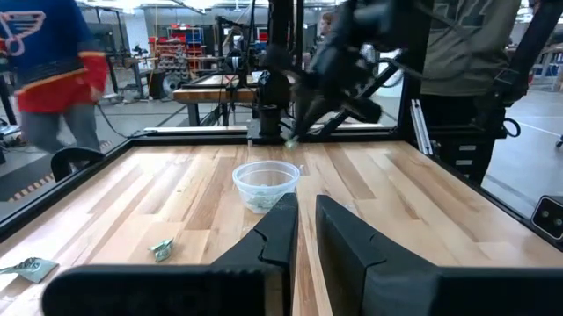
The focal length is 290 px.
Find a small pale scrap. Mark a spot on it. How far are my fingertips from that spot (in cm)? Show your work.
Where the fingertips would meet: pixel (310, 210), depth ~ 11.0 cm
Small pale scrap: pixel (33, 269), depth ~ 32.4 cm
Forward = object depth - fingertip depth = 32.4 - 11.0 = 21.4 cm
Right of the fingertips ~ -29.7 cm
Down from the fingertips ~ 10.5 cm
Straight-line distance = sqrt(forward**2 + right**2 + down**2) = sqrt(21.4**2 + (-29.7)**2 + 10.5**2) = 38.1 cm
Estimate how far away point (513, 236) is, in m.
0.385
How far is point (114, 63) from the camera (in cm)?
420.9
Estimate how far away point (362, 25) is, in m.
0.342
